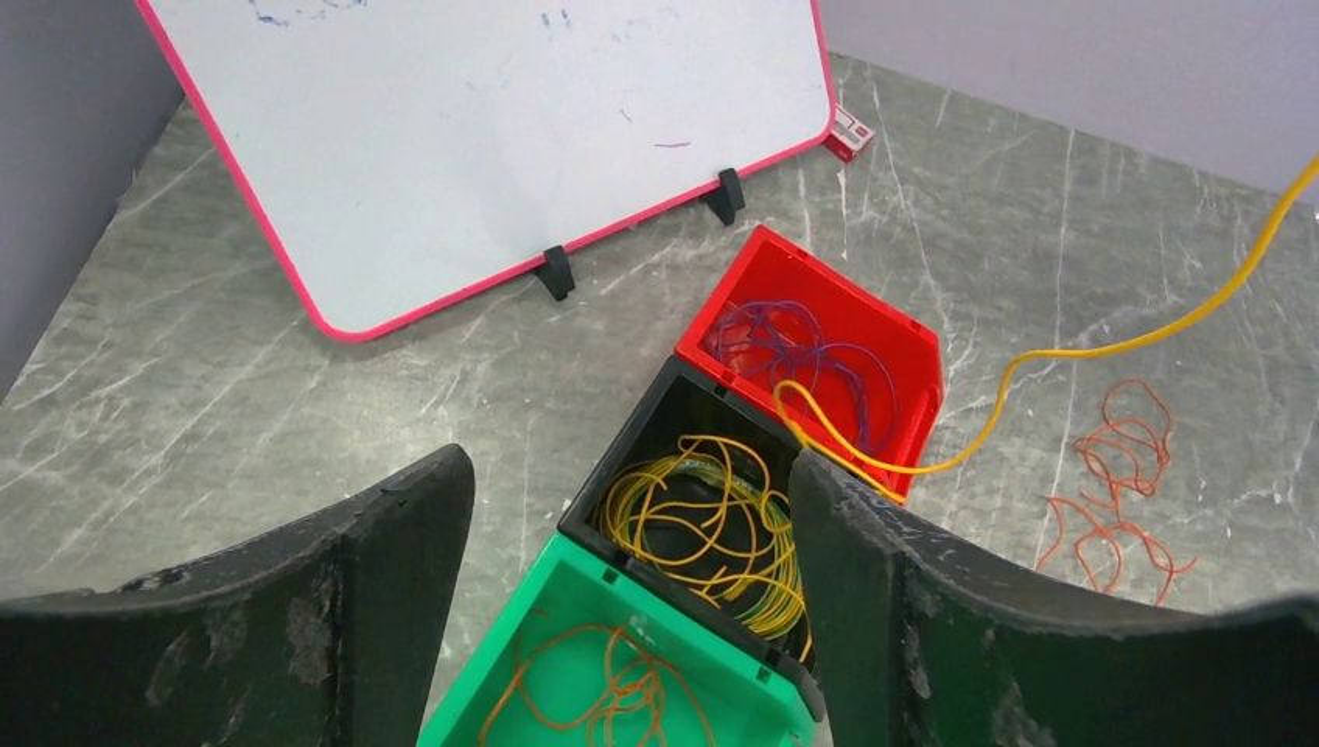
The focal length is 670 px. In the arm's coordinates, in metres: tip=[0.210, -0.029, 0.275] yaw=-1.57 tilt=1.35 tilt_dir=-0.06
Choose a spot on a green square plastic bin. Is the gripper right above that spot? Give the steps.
Green square plastic bin: pixel (574, 592)
Going straight down, the gripper lands at: (537, 586)
Error right in the image ≈ 0.023 m
Error up in the image ≈ 0.004 m
Image right, in the arm's axes = (cos(yaw), sin(yaw)) = (cos(-1.57), sin(-1.57)) = (0.001, -1.000)
Image up, in the arm's axes = (-sin(yaw), cos(yaw)) = (1.000, 0.001)
Move = error right * image right + error up * image up = 0.023 * (0.001, -1.000) + 0.004 * (1.000, 0.001) = (0.004, -0.023) m
Goal = tip + move = (0.210, -0.029) + (0.004, -0.023) = (0.214, -0.052) m
Length of the move = sqrt(0.004^2 + (-0.023)^2) = 0.023 m
Lined up (within 0.02 m)? 0.023 >= 0.02, so no
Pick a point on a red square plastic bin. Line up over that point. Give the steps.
Red square plastic bin: pixel (776, 273)
Going straight down, the gripper lands at: (537, 586)
Error right in the image ≈ 0.142 m
Error up in the image ≈ 0.215 m
Image right, in the arm's axes = (cos(yaw), sin(yaw)) = (cos(-1.57), sin(-1.57)) = (0.001, -1.000)
Image up, in the arm's axes = (-sin(yaw), cos(yaw)) = (1.000, 0.001)
Move = error right * image right + error up * image up = 0.142 * (0.001, -1.000) + 0.215 * (1.000, 0.001) = (0.215, -0.142) m
Goal = tip + move = (0.210, -0.029) + (0.215, -0.142) = (0.425, -0.171) m
Length of the move = sqrt(0.215^2 + (-0.142)^2) = 0.258 m
Lined up before the move (within 0.02 m)? 0.258 >= 0.02, so no
